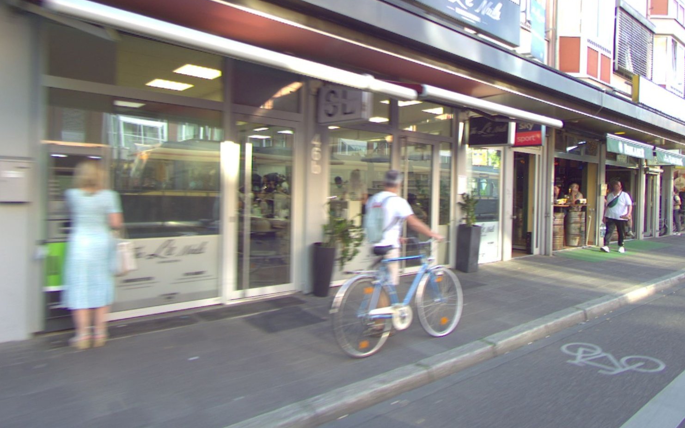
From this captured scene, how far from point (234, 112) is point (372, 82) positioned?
193cm

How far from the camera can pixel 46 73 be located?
4830 millimetres

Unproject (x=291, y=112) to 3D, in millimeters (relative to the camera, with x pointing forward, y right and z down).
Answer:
(5931, -668, -1284)

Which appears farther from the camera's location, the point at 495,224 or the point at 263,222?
the point at 495,224

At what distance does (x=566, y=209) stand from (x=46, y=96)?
1147cm

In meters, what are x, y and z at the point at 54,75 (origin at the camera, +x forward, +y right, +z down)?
(4.20, -2.67, -1.24)

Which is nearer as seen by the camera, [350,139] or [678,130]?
[350,139]

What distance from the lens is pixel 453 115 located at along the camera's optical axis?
8190mm

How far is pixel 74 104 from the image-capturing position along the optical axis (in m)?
4.98

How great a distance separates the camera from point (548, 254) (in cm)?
1009

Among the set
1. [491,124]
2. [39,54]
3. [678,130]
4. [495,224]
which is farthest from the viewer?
[678,130]

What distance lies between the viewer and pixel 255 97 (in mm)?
5680

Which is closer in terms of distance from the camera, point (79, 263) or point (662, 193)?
point (79, 263)

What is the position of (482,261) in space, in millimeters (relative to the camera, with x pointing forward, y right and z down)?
(8872, 2687, 867)

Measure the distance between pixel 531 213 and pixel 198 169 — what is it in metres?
8.18

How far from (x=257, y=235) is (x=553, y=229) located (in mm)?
6759

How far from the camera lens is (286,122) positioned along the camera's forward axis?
5896 mm

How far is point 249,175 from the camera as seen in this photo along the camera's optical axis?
5525mm

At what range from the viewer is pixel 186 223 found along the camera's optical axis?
5.16 meters

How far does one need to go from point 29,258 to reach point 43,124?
1.52 meters

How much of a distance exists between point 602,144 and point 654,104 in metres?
1.52

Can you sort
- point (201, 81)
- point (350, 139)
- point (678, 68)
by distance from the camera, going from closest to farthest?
point (201, 81)
point (350, 139)
point (678, 68)

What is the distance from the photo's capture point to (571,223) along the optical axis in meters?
11.9
